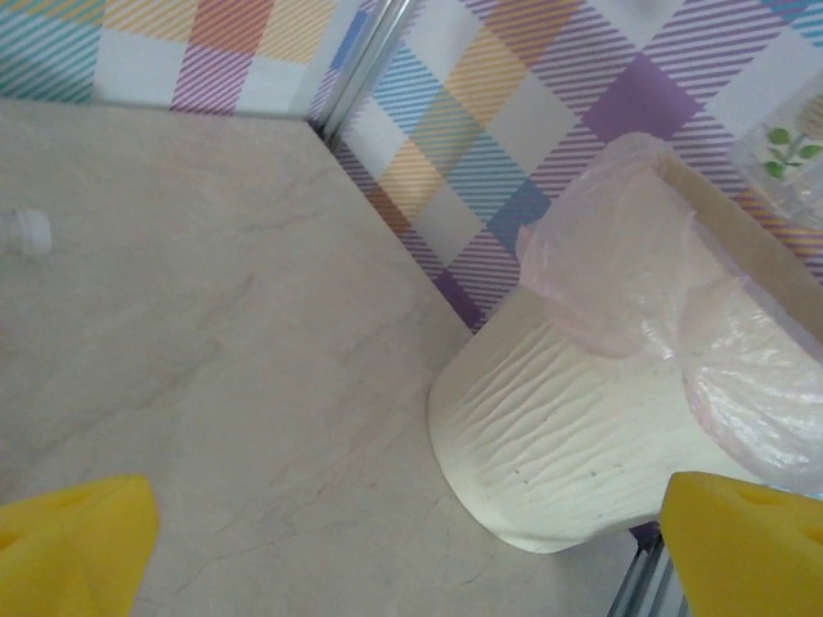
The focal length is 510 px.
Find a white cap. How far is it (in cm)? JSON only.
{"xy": [27, 229], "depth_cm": 35.0}
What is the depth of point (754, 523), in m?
0.071
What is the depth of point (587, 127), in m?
0.573
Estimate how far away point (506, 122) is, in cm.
63.0
